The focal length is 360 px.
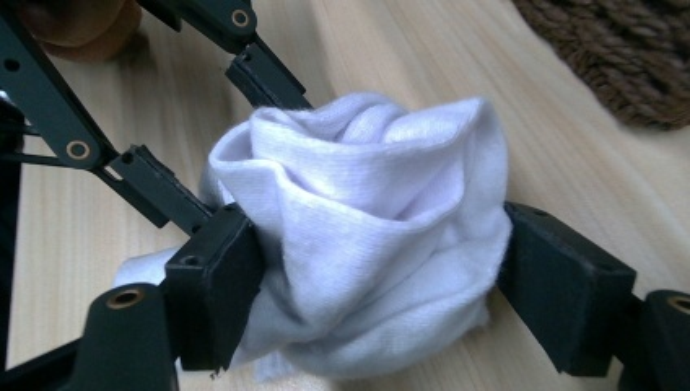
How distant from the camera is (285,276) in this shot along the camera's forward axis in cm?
8.2

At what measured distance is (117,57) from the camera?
0.610 ft

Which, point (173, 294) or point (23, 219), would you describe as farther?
point (23, 219)

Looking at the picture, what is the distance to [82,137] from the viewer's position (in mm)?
94

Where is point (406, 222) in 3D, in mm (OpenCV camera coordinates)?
(12, 5, 69)

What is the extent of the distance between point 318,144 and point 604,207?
0.313ft

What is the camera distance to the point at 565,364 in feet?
0.22

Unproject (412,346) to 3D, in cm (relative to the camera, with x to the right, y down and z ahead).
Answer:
(1.4, 3.2, 7.5)

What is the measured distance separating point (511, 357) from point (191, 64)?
0.18m

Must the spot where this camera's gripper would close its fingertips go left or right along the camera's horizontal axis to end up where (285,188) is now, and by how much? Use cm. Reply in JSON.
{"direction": "left", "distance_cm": 2.0}

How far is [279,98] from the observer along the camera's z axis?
11.4 centimetres

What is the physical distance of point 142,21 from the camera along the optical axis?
0.19 m

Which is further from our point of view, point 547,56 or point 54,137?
point 547,56

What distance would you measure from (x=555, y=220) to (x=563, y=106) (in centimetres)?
6.3

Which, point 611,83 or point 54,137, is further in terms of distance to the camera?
point 611,83

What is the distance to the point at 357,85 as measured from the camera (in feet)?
0.48

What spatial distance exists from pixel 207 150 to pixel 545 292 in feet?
0.43

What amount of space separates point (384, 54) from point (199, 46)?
95mm

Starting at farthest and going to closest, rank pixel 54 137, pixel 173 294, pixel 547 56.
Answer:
1. pixel 547 56
2. pixel 54 137
3. pixel 173 294

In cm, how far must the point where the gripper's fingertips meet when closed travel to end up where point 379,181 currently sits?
4.5

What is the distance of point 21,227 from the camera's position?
6.09 inches

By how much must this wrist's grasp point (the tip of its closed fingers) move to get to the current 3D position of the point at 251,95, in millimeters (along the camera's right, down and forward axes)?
(-41, -41, 10)

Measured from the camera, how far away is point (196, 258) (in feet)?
0.21

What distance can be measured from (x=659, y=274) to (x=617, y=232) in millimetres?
15

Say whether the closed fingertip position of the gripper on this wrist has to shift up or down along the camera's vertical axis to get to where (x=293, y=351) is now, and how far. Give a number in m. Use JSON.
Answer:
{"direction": "down", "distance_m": 0.031}

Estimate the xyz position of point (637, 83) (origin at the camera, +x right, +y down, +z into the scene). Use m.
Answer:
(0.087, -0.033, 0.104)

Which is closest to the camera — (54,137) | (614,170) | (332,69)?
(54,137)
